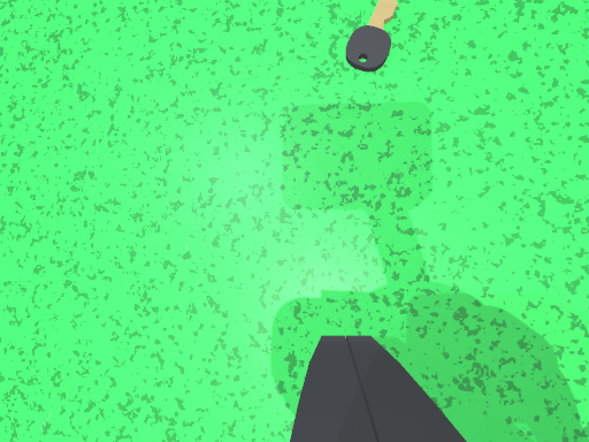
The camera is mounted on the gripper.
Q: Pick the farther one: the surface at (48, 309) or the surface at (563, 404).
A: The surface at (48, 309).
Q: How far does the key near (372, 39) lie from the point of view of this shot?
A: 13.7 centimetres.
Q: Is the surface at (443, 348) or the surface at (77, 405) the nearer one?
A: The surface at (443, 348).
